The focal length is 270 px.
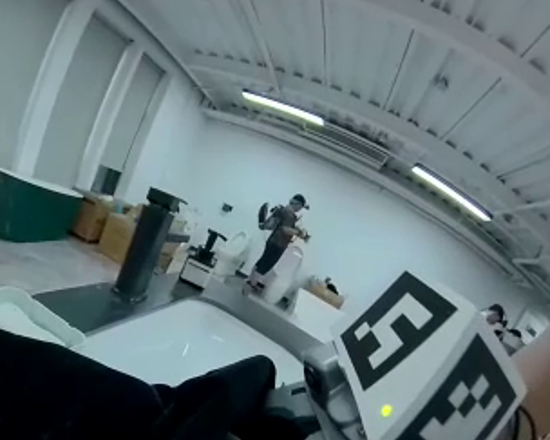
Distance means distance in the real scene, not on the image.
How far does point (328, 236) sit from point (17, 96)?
183.79 inches

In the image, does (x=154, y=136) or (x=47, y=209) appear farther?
(x=154, y=136)

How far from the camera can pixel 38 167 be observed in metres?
2.454

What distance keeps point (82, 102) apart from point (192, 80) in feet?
6.945

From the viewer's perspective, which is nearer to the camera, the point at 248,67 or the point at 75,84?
the point at 75,84

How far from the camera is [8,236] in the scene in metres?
1.724

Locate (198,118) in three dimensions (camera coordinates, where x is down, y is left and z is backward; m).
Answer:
(-1.921, 1.297, -5.126)

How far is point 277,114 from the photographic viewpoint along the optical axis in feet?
16.720

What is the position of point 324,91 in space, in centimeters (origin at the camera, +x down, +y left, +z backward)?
(-158.3, -65.5, -362.7)

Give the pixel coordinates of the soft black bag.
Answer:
(44, 413)

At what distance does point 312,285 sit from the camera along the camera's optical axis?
401.5 centimetres

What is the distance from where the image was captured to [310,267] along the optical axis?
4893mm

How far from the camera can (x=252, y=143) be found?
5.263 meters

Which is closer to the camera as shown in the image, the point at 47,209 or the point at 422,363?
the point at 422,363

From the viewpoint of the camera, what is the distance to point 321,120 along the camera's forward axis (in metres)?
3.943

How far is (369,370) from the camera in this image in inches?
4.51

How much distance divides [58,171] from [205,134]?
3035 mm

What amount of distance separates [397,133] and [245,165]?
260.9 centimetres
